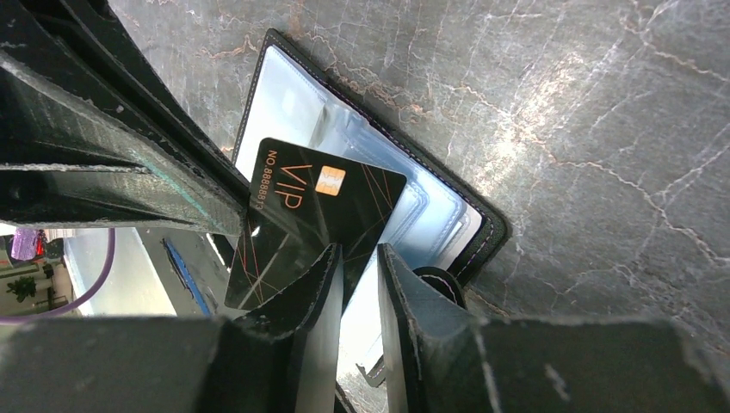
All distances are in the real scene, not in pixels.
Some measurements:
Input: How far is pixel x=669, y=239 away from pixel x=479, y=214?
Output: They're about 2.0 inches apart.
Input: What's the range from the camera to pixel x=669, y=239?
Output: Approximately 3.7 inches.
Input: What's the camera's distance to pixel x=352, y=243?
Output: That's 5.5 inches.
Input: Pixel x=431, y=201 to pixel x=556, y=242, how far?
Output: About 1.7 inches, straight-line.
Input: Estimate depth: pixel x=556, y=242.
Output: Maybe 4.5 inches.
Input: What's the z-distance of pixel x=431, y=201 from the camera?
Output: Looks like 5.3 inches.
